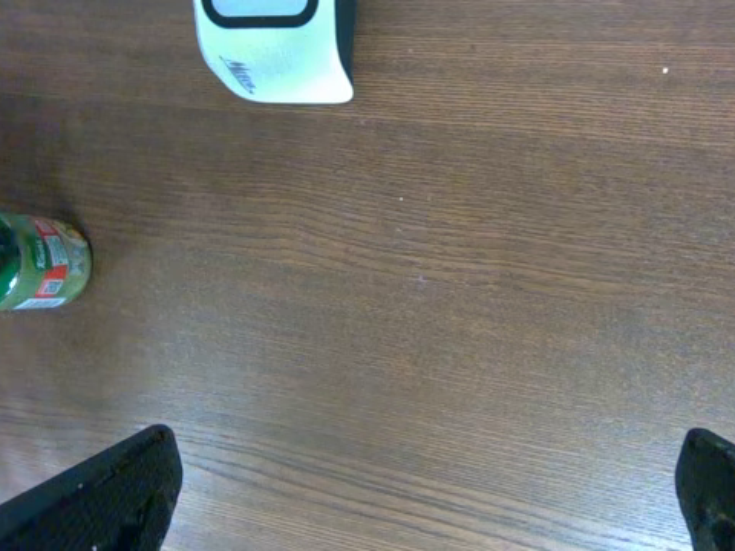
fingertip advance needed to reach the scanner seen at column 274, row 46	255 mm
claw tip to the bottle seen at column 32, row 264 distance	353 mm
the scanner seen at column 274, row 46 offset left or right of the jaws	91 mm left
Gripper-view vertical move to the scanner seen at column 274, row 46	up
